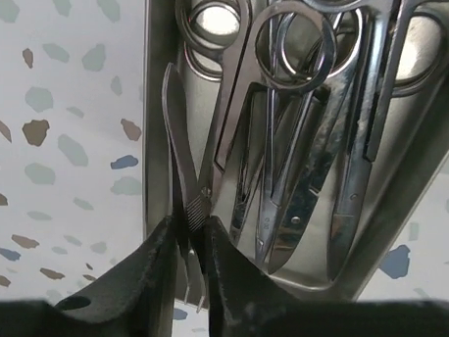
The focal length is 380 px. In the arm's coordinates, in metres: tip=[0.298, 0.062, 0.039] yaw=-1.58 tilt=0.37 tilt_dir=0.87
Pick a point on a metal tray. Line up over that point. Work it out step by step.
Metal tray: pixel (426, 122)
Going straight down, the gripper lands at: (207, 191)
Offset right in the picture: about 0.075 m
Offset up in the picture: about 0.043 m
Picture right, in the arm's axes = (cos(yaw), sin(yaw)) = (cos(-1.58), sin(-1.58)) = (-0.009, -1.000)
Picture up, in the arm's axes = (-sin(yaw), cos(yaw)) = (1.000, -0.009)
Move = offset right * picture right + offset up * picture up = 0.075 * (-0.009, -1.000) + 0.043 * (1.000, -0.009) = (0.042, -0.075) m
Target = tip + move = (0.298, 0.062) + (0.042, -0.075) = (0.340, -0.013) m
Distance to move = sqrt(0.042^2 + (-0.075)^2) = 0.086 m
Lined up before moving (within 0.02 m)? 0.086 >= 0.02, so no
